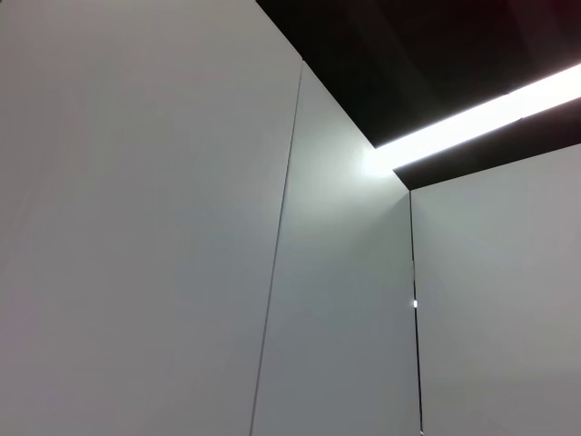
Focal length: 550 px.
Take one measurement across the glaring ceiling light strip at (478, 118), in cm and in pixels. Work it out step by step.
Physical size ≈ 14.9 cm
Edges: (474, 108), (484, 134)
Size in pixels = √((484 − 474)² + (134 − 108)²) = 28 px
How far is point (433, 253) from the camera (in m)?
1.097
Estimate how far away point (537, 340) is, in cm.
87.7
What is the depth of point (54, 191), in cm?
46.3
